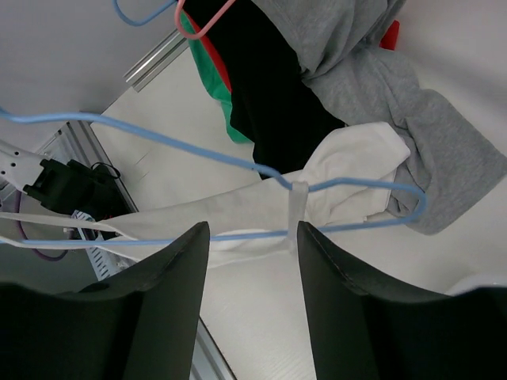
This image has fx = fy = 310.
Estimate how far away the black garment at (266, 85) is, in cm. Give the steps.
Actual size ≈ 10.2 cm
Endpoints: (232, 110), (298, 64)
Size in the image = √((298 − 232)² + (110 − 64)²) = 80 px
Depth = focal length × actual size / size in the image = 310 × 10.2 / 80 = 39.5 cm
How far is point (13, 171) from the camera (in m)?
0.452
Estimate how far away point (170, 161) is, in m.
0.606
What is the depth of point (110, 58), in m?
0.719
